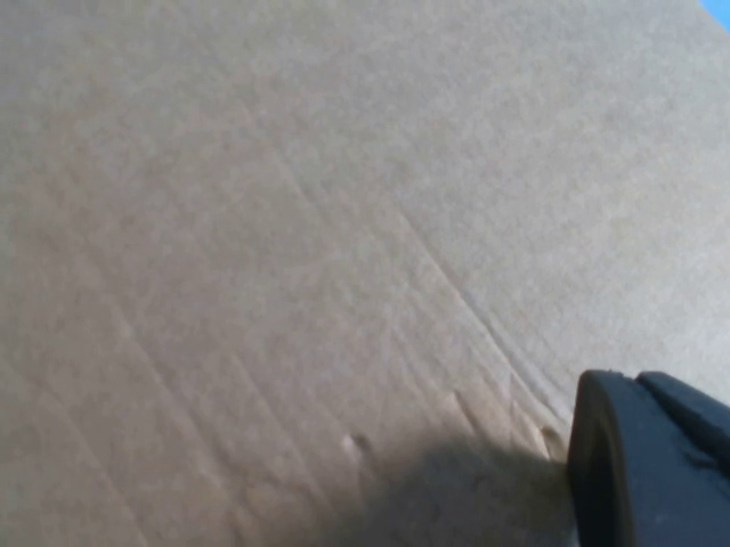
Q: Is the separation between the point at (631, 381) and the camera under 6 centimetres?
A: No
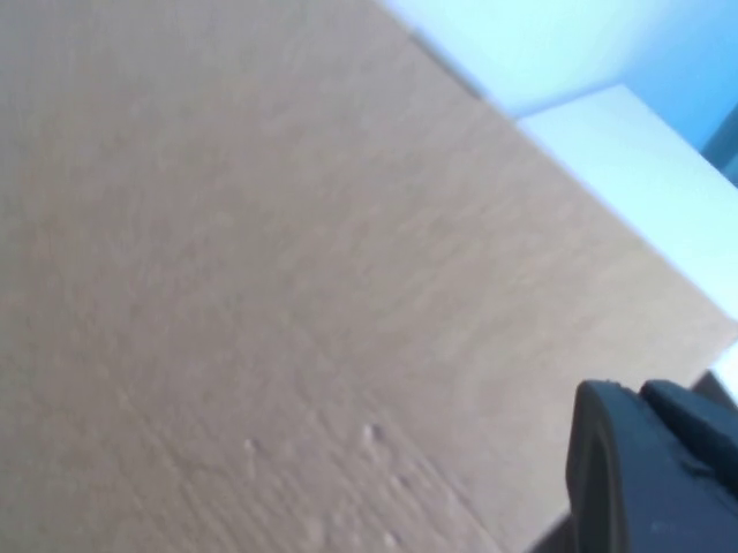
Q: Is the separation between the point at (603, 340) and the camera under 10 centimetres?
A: No
